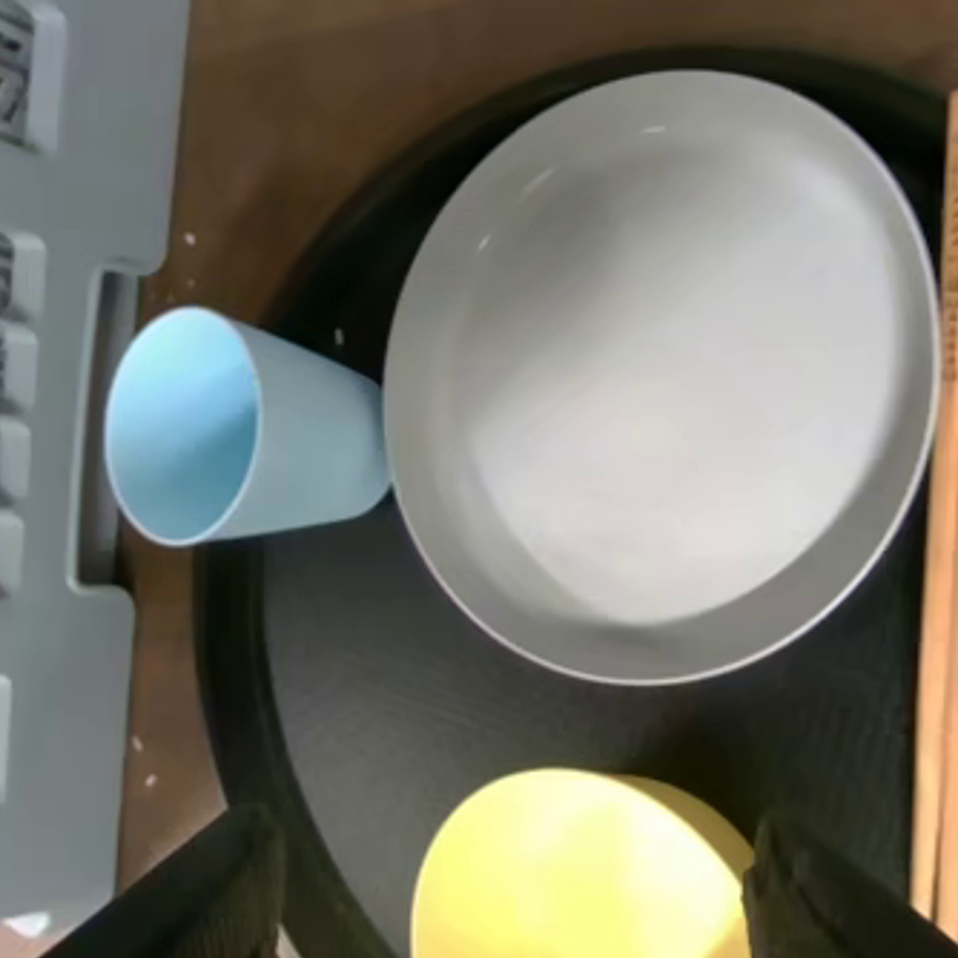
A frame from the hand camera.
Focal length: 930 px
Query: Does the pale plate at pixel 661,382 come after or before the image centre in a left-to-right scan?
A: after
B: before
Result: A: after
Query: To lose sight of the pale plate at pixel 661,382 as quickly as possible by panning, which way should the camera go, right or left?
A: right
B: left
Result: B: left
